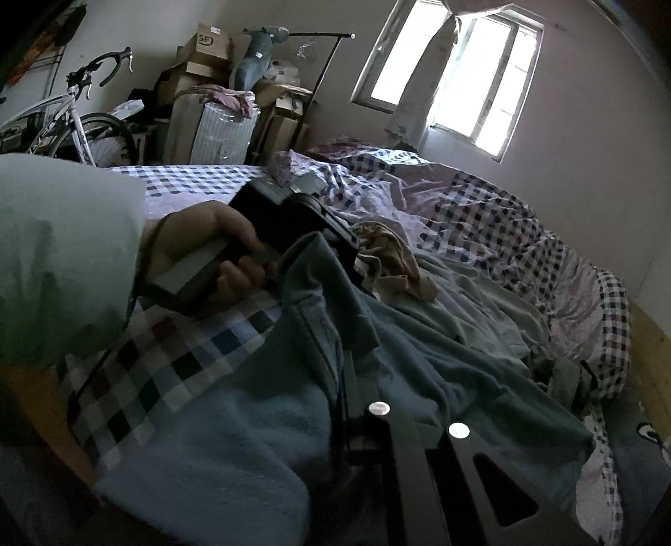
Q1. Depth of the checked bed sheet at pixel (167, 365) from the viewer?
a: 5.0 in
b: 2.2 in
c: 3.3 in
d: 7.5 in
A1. d

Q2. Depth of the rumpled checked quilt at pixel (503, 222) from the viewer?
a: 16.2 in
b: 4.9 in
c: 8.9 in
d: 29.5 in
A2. d

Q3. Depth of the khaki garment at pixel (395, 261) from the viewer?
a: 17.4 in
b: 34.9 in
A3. a

